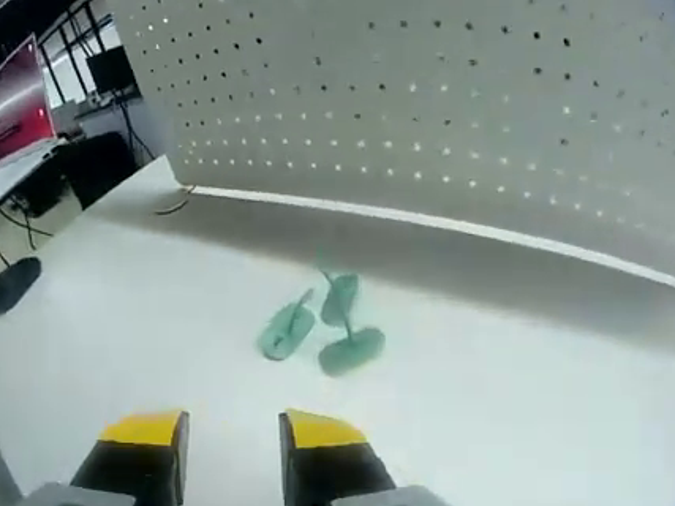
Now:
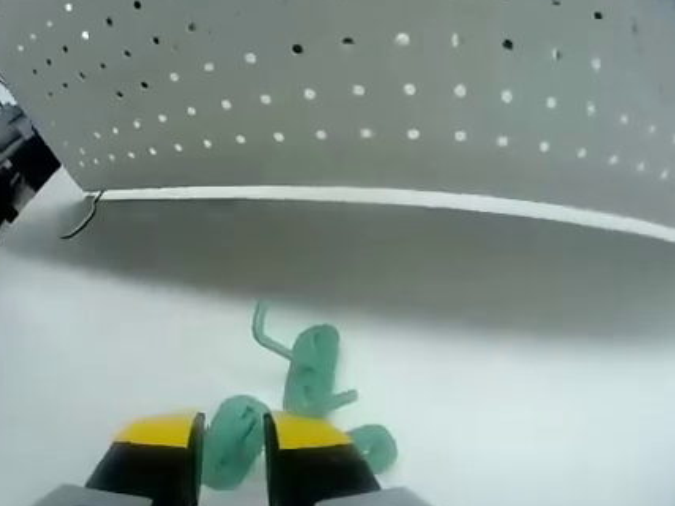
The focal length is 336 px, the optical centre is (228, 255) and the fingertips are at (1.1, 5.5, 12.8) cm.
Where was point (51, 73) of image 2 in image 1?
[179, 70]
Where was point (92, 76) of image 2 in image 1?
[214, 83]
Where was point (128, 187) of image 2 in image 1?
[217, 186]
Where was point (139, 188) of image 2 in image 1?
[226, 188]
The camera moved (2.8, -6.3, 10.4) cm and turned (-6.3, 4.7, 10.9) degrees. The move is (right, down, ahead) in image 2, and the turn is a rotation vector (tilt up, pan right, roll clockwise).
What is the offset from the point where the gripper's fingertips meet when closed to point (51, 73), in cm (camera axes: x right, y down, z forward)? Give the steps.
Match in image 1: (179, 70)
Lens distortion: too large to triangulate
Estimated depth ≈ 20.5 cm
Right of the camera ≈ -13.8 cm
Down from the camera ≈ -14.2 cm
Offset = (right, down, depth) − fingertips = (-13.8, -14.2, 20.5) − (1.1, 5.5, 12.8) = (-14.9, -19.7, 7.7) cm
Between the fingers? no
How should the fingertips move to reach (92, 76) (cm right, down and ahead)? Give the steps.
Match in image 1: (214, 83)
Lens distortion: too large to triangulate
Estimated depth ≈ 19.7 cm
Right of the camera ≈ -9.6 cm
Down from the camera ≈ -12.6 cm
Offset = (right, down, depth) − fingertips = (-9.6, -12.6, 19.7) − (1.1, 5.5, 12.8) = (-10.7, -18.1, 6.9) cm
Between the fingers? no
